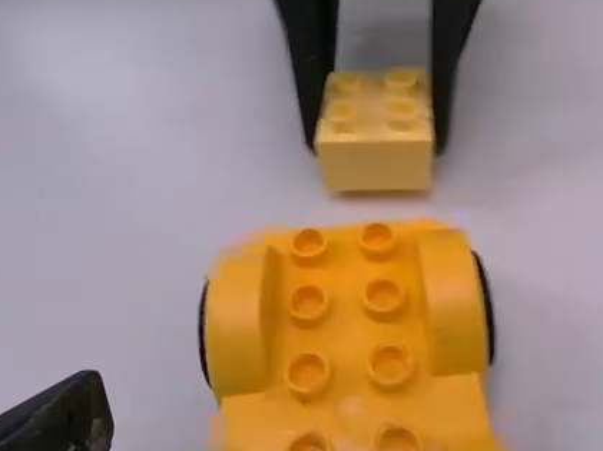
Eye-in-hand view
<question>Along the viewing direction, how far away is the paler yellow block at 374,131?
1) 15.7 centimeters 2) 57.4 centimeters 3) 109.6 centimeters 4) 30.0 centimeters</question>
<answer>1</answer>
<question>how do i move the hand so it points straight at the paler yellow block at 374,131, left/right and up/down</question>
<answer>Left by 0.3 centimeters and up by 2.0 centimeters.</answer>
